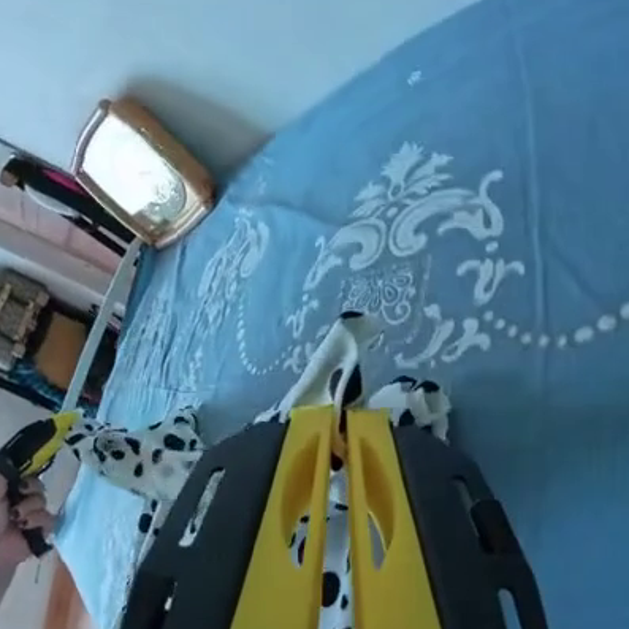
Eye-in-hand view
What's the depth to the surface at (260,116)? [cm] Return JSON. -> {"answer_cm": 108.9}
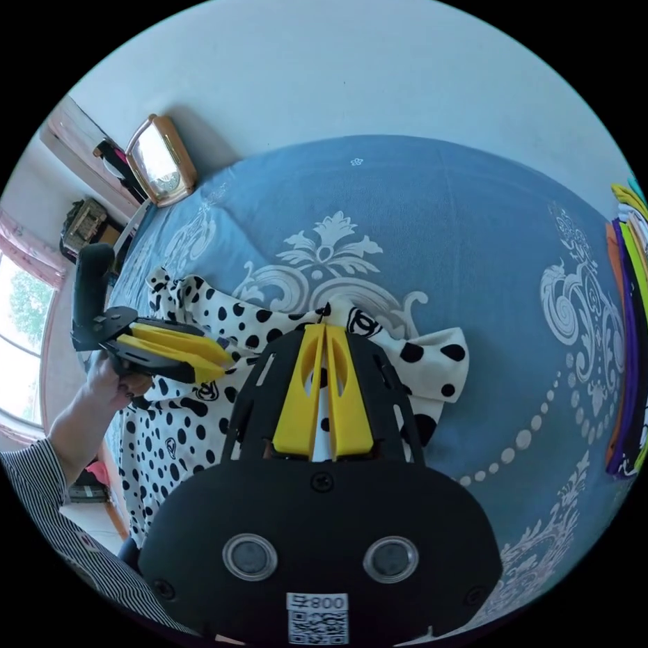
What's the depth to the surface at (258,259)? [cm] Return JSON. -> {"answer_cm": 32.3}
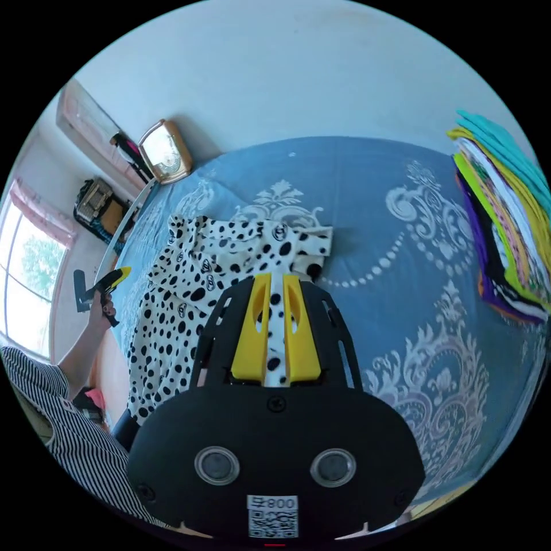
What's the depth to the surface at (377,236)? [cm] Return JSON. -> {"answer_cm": 31.9}
